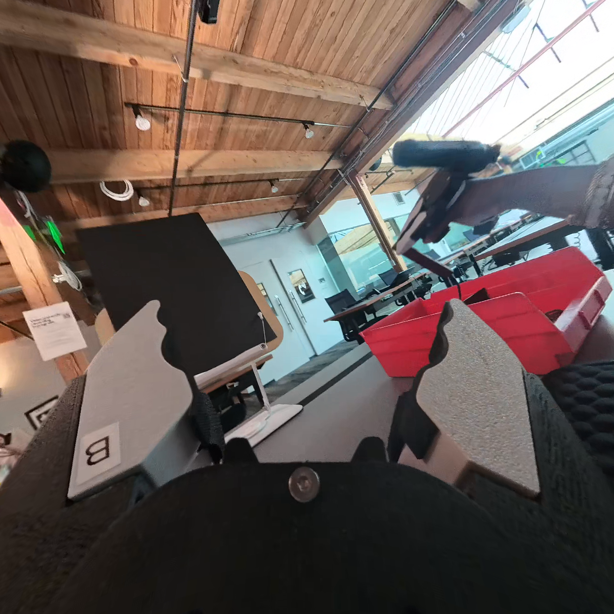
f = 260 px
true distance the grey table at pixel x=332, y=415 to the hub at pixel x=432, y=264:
0.319 metres.
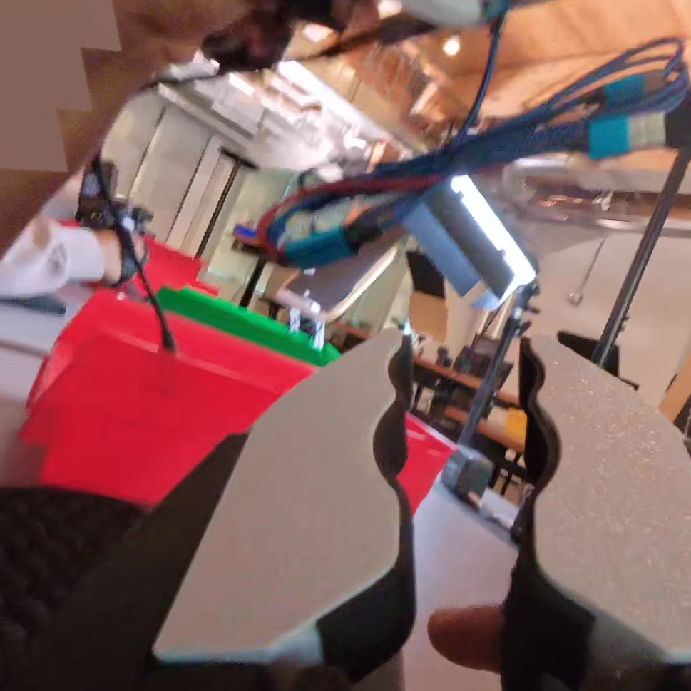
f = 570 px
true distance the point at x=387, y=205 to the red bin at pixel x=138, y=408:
0.224 metres.
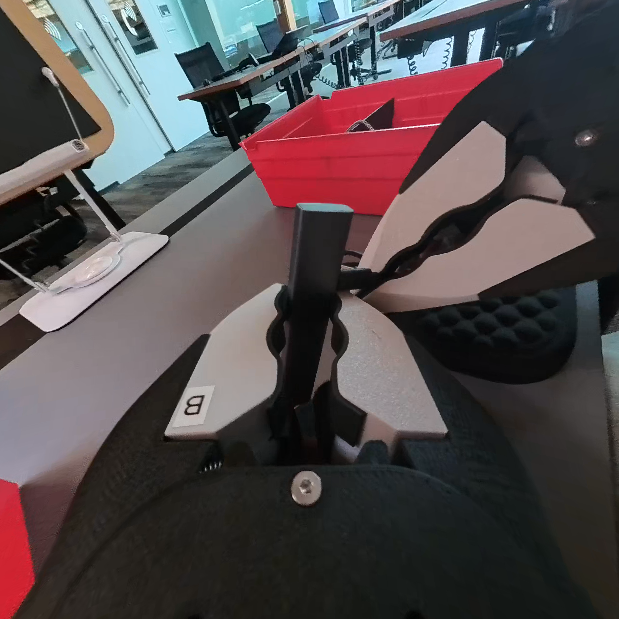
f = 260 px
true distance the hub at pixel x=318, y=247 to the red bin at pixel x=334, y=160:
0.263 metres.
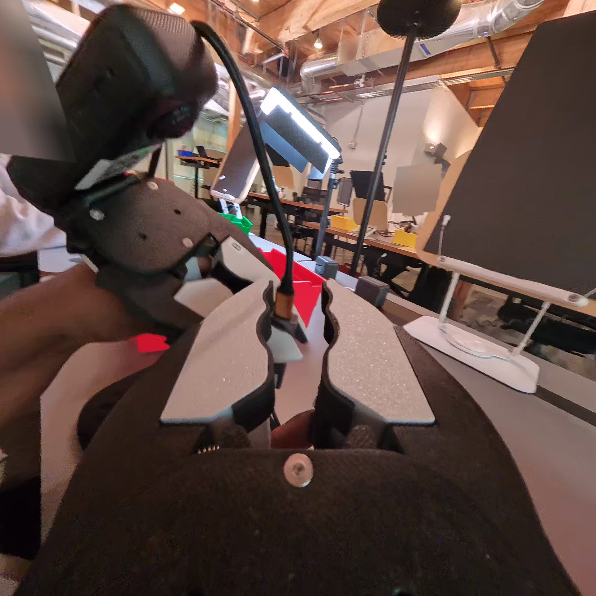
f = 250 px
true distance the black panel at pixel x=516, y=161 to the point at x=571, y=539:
0.523 metres.
